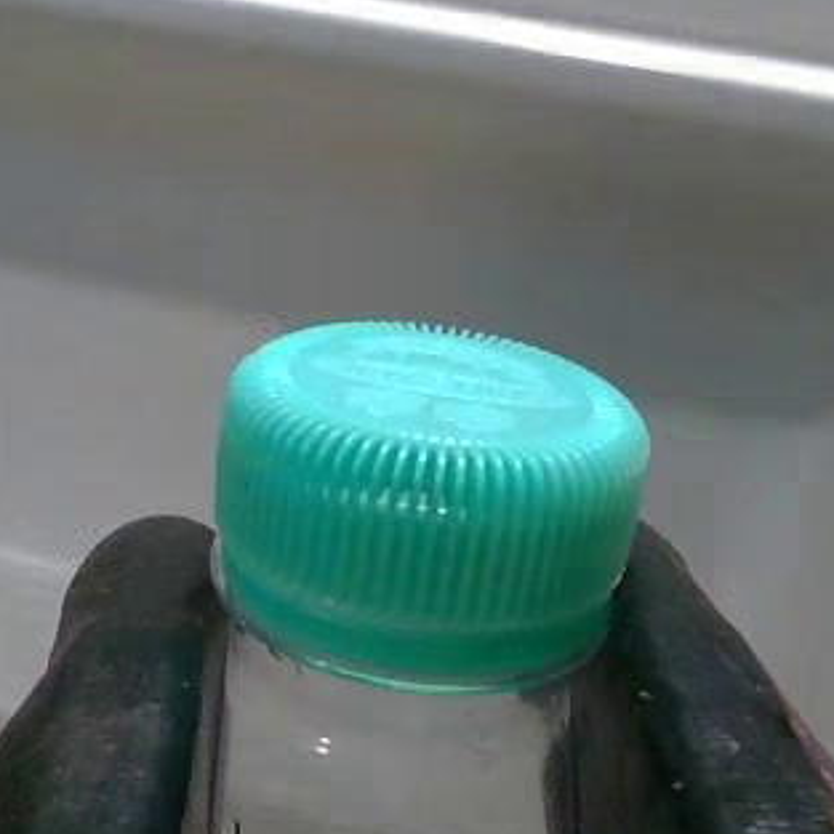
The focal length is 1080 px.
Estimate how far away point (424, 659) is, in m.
0.07
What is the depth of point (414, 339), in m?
0.09
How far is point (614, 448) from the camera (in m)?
0.07
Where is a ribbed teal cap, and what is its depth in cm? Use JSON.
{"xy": [427, 499], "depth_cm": 6.7}
